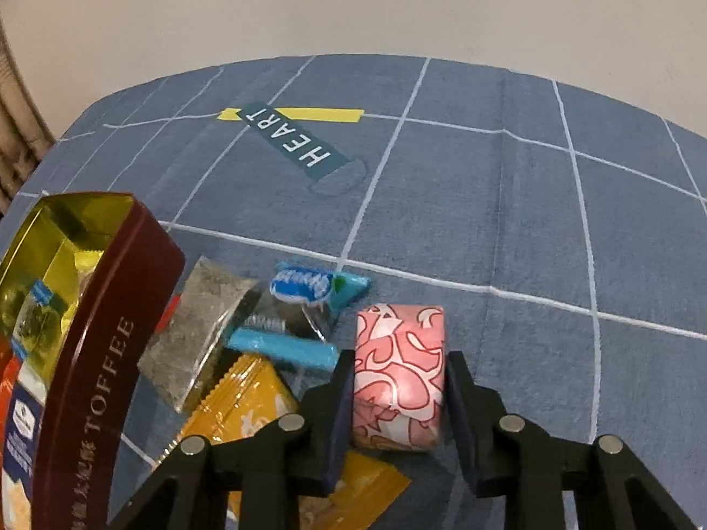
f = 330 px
Input: Which side of the orange packet near (x=250, y=396) would I tap, left or right as seen in the image, to move it farther from the pink packet near (x=401, y=340)?
Output: right
Input: Split the photo with one vertical cut so the pink packet near (x=401, y=340) and the orange packet near (x=250, y=396) land in different parts: is the orange packet near (x=250, y=396) in the left or right part?
Output: left
